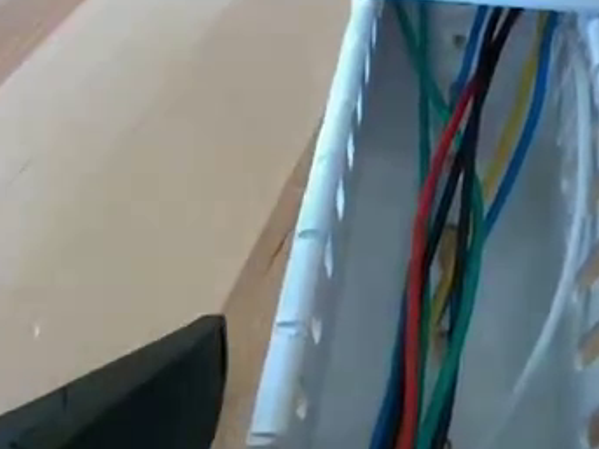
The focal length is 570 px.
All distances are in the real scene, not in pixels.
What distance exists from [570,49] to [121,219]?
0.131 m

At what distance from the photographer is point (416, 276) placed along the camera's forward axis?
0.436ft

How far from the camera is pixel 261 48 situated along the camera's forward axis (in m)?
0.200

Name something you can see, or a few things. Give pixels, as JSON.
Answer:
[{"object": "slotted white cable duct", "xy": [346, 271]}]

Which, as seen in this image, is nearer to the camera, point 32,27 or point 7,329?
point 7,329

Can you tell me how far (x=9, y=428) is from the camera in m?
0.068

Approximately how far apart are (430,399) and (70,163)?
130 mm

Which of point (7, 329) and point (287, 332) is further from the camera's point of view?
point (7, 329)

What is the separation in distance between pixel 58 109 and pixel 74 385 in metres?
0.139

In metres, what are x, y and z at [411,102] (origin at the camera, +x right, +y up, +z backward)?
(0.033, 0.036, -0.164)

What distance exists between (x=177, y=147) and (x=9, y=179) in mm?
50

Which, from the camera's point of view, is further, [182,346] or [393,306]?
[393,306]

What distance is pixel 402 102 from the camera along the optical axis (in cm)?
16.4

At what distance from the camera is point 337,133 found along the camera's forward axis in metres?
0.112

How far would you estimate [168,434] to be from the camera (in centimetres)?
8.5

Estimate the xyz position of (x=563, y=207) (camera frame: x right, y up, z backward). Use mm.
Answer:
(69, 5, -141)

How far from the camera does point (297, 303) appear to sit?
9.5cm

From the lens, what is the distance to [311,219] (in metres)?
0.103
